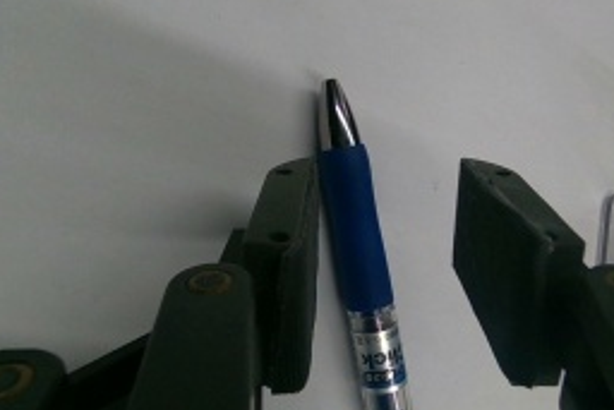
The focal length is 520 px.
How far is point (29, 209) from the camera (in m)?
0.094
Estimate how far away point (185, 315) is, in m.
0.063
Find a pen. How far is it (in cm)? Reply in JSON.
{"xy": [344, 161], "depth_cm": 12.3}
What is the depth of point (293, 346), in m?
0.076
